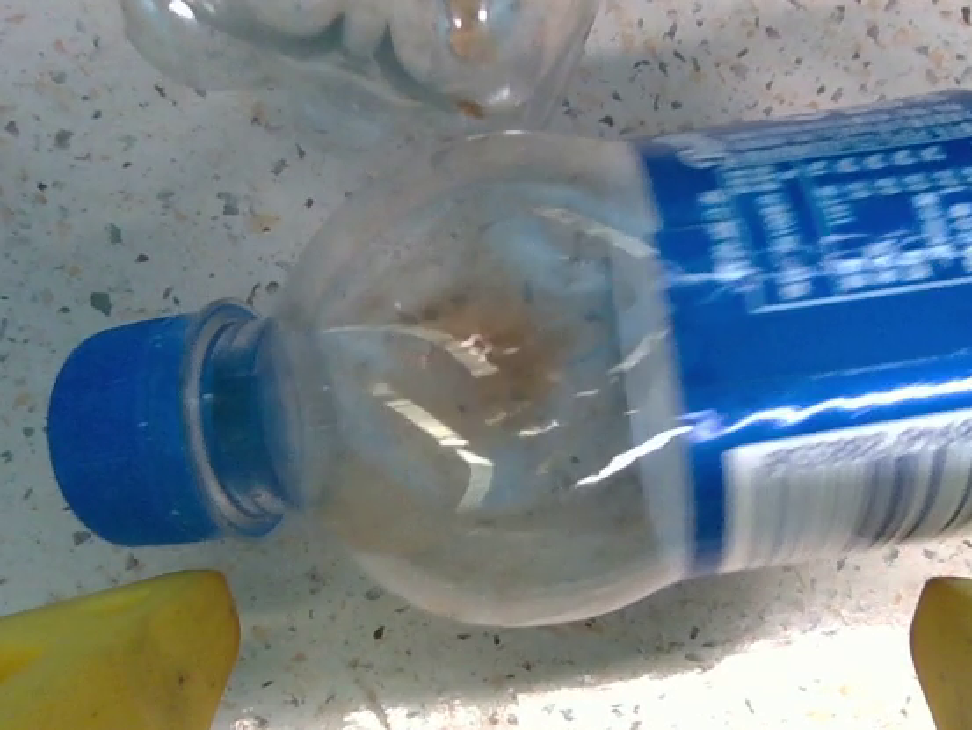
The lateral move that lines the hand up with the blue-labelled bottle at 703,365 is 0.012 m to the right.
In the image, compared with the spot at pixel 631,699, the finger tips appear higher.
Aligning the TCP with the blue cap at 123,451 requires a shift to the left.
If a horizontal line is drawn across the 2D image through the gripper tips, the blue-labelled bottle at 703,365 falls above it.
